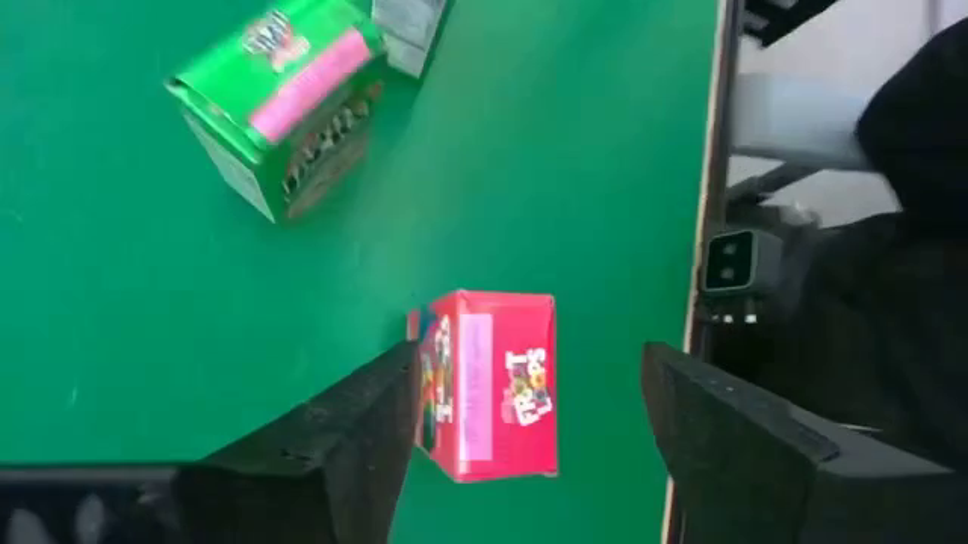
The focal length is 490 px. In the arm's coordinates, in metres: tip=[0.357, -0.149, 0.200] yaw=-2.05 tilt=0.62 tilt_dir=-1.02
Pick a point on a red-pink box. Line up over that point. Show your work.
Red-pink box: pixel (481, 331)
Spot straight below the gripper: (393, 362)
Offset right in the picture: about 0.014 m
Offset up in the picture: about 0.012 m
Picture right, in the arm's axes = (cos(yaw), sin(yaw)) = (cos(-2.05), sin(-2.05)) = (-0.461, -0.887)
Picture up, in the arm's axes = (-sin(yaw), cos(yaw)) = (0.887, -0.461)
Move = offset right * picture right + offset up * picture up = 0.014 * (-0.461, -0.887) + 0.012 * (0.887, -0.461) = (0.004, -0.018) m
Goal = tip + move = (0.357, -0.149) + (0.004, -0.018) = (0.361, -0.167) m
Length of the move = sqrt(0.004^2 + (-0.018)^2) = 0.018 m
Already lined up (within 0.02 m)? 0.018 < 0.02, so yes
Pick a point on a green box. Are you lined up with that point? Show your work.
Green box: pixel (277, 92)
Spot straight below the gripper: (393, 362)
Offset right in the picture: about -0.064 m
Offset up in the picture: about 0.094 m
Picture right, in the arm's axes = (cos(yaw), sin(yaw)) = (cos(-2.05), sin(-2.05)) = (-0.461, -0.887)
Picture up, in the arm's axes = (-sin(yaw), cos(yaw)) = (0.887, -0.461)
Move = offset right * picture right + offset up * picture up = -0.064 * (-0.461, -0.887) + 0.094 * (0.887, -0.461) = (0.113, 0.013) m
Goal = tip + move = (0.357, -0.149) + (0.113, 0.013) = (0.470, -0.136) m
Length of the move = sqrt(0.113^2 + 0.013^2) = 0.114 m
Lined up (within 0.02 m)? 0.114 >= 0.02, so no
